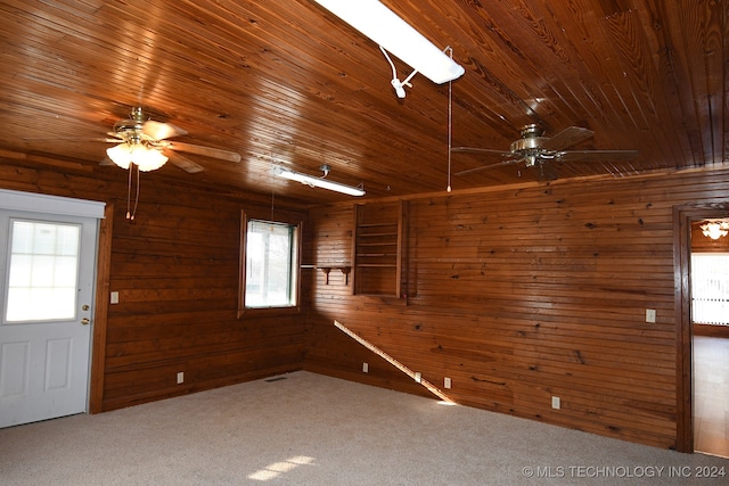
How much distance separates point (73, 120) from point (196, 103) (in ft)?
3.50

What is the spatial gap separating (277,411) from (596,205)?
12.9 ft

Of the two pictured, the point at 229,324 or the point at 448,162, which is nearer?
the point at 448,162

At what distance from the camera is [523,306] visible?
482 centimetres

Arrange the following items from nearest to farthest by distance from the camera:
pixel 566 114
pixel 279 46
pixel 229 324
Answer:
pixel 279 46 → pixel 566 114 → pixel 229 324

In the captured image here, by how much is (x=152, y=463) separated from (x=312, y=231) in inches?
158

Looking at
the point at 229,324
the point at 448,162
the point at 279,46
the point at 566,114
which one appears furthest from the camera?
the point at 229,324

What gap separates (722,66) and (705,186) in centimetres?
221

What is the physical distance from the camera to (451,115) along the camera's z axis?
2869 mm

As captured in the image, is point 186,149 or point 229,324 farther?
point 229,324

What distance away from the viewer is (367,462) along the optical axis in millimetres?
3545

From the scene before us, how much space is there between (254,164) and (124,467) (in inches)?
108

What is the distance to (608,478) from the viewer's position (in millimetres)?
3342

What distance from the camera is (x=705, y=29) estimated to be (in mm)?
1845

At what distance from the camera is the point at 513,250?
4938 millimetres

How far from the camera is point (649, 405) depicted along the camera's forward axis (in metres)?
4.04

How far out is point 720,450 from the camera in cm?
395

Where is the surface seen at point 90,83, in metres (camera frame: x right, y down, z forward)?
(-1.54, -0.90, 2.50)

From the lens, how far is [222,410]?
4.77 meters

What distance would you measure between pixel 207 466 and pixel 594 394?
3.56 metres

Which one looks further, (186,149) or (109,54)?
(186,149)

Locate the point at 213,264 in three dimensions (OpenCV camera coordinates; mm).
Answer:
(-1941, 278, 5715)

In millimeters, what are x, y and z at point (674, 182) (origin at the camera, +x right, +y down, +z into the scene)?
(2837, -552, 4062)
